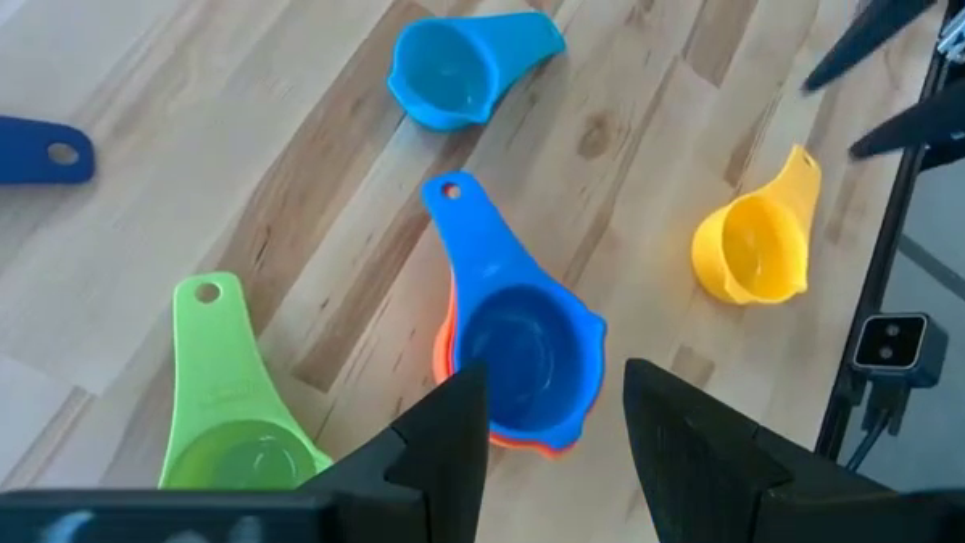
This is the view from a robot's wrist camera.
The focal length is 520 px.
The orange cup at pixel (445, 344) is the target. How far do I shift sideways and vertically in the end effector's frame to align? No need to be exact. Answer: Left 4 centimeters and down 5 centimeters.
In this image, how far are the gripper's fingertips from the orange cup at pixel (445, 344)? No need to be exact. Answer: Around 15 centimeters.
